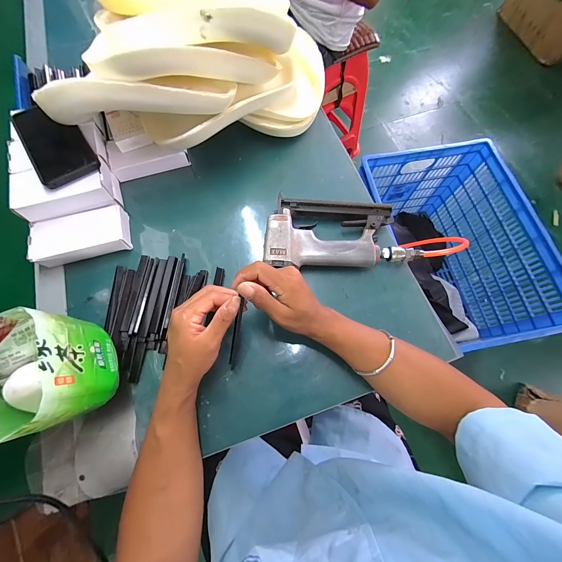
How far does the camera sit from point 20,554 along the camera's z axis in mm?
666

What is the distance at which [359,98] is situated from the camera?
105.6 centimetres

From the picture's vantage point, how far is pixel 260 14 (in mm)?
318

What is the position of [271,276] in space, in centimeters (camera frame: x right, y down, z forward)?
(-1.0, -0.5, 27.7)

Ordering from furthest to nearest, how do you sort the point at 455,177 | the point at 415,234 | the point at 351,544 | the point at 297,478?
the point at 415,234
the point at 455,177
the point at 297,478
the point at 351,544

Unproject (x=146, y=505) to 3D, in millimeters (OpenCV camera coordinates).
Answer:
(-130, 218, 256)

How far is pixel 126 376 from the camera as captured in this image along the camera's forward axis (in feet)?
1.122

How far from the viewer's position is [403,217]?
127.2cm

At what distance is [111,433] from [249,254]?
288 mm

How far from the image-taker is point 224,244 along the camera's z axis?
0.409 meters

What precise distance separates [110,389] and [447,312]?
1.229 m

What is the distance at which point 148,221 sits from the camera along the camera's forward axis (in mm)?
426

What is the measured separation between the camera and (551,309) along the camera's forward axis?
0.817 meters

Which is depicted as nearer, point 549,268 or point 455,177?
point 549,268

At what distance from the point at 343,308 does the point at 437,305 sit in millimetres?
943

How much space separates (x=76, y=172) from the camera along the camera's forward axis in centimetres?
37.2

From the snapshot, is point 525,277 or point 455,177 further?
point 455,177

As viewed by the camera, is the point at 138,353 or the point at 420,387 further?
the point at 138,353

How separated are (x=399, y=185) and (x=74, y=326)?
1.147 metres

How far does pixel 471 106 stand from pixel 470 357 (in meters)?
1.504

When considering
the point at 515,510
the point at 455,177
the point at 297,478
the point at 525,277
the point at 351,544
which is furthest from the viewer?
the point at 455,177

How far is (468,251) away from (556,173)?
722 mm

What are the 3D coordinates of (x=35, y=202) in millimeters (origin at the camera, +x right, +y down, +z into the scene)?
(-339, -109, 364)
